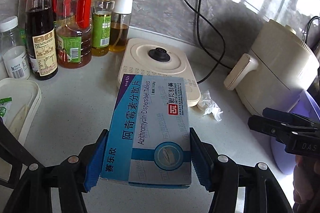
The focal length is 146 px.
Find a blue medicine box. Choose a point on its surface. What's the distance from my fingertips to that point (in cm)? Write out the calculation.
Where the fingertips would meet: pixel (146, 132), depth ≈ 13.1 cm
Blue medicine box: pixel (151, 129), depth ≈ 10.8 cm
Forward = object depth - fingertip depth = 10.8 - 13.1 = -2.3 cm
Right of the fingertips ≈ 0.3 cm
Down from the fingertips ≈ -0.8 cm
Total distance = √(forward² + right² + down²) = √((-2.3)² + 0.3² + (-0.8)²) = 2.5 cm
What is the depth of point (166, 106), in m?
0.122
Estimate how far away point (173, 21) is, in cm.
38.2
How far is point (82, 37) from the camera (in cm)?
25.3
